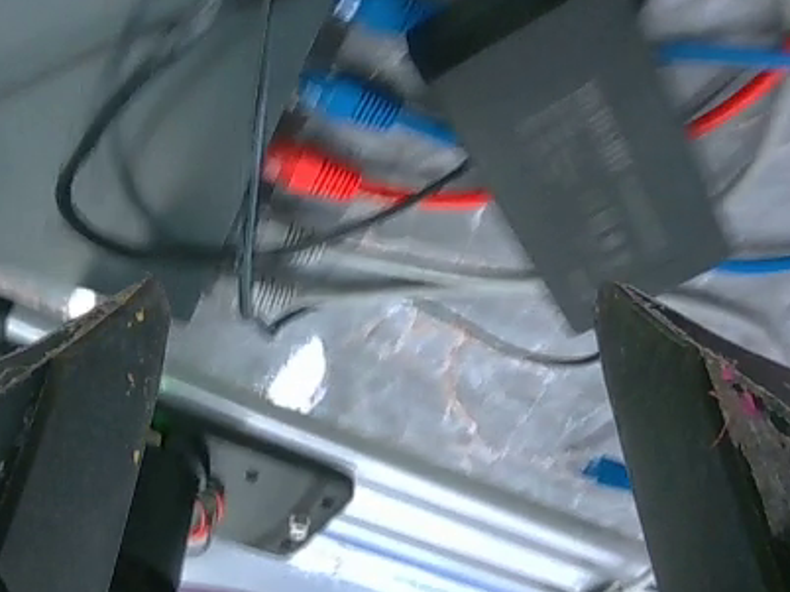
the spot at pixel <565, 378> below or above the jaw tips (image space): Below.
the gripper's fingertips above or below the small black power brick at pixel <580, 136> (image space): Below.
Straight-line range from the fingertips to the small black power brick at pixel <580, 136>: 3.3 inches.
